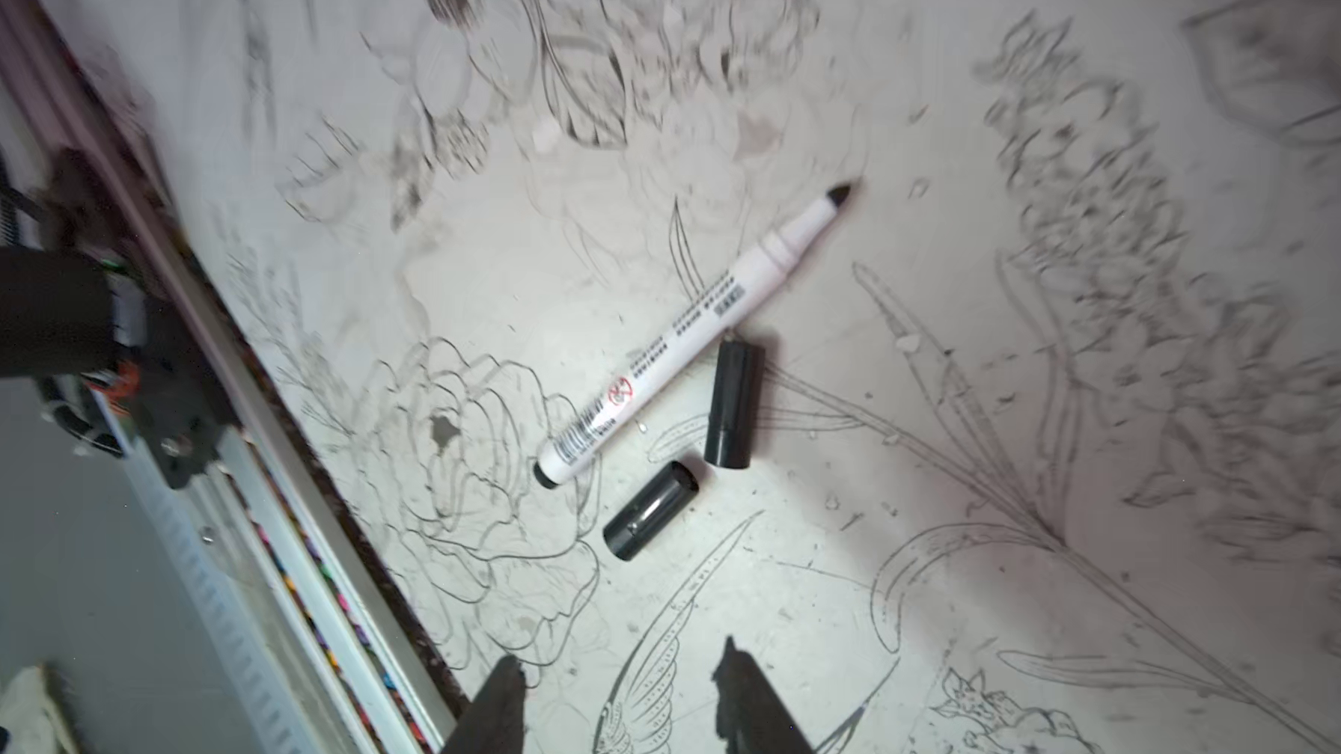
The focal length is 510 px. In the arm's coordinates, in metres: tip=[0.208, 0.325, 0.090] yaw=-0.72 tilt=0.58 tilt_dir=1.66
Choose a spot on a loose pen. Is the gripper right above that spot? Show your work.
Loose pen: at (692, 334)
Going straight down, the gripper lands at: (716, 542)
Error right in the image ≈ -0.004 m
Error up in the image ≈ 0.062 m
Image right, in the arm's axes = (cos(yaw), sin(yaw)) = (cos(-0.72), sin(-0.72)) = (0.752, -0.659)
Image up, in the arm's axes = (-sin(yaw), cos(yaw)) = (0.659, 0.752)
Move = error right * image right + error up * image up = -0.004 * (0.752, -0.659) + 0.062 * (0.659, 0.752) = (0.038, 0.049) m
New position = tip + move = (0.208, 0.325) + (0.038, 0.049) = (0.246, 0.374) m
Distance to move = sqrt(0.038^2 + 0.049^2) = 0.062 m
Lined up (within 0.02 m)? 0.062 >= 0.02, so no
